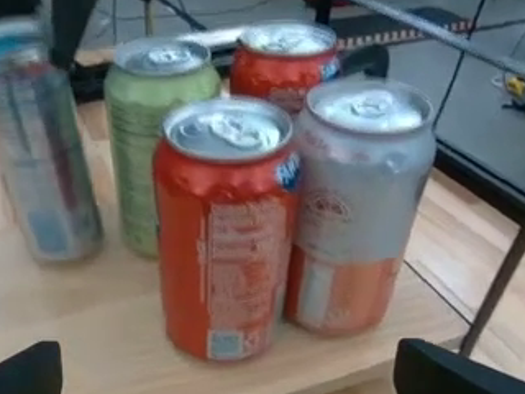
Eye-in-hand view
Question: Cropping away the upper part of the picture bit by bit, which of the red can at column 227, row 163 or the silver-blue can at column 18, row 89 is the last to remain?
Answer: the red can

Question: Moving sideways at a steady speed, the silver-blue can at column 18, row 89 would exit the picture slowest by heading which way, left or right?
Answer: right

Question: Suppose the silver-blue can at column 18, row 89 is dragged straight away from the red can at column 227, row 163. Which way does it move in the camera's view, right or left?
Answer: left

